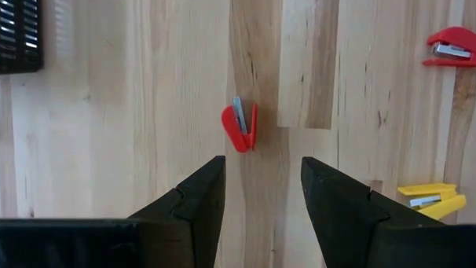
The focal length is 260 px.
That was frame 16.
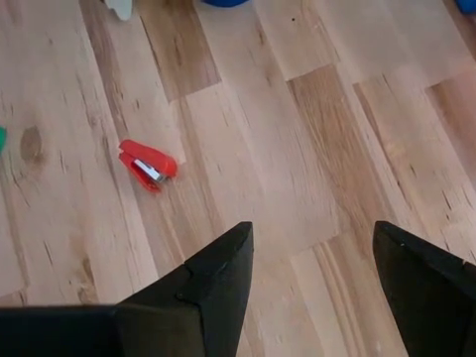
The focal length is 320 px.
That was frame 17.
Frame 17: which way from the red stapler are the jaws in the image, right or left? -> right
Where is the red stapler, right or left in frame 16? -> right
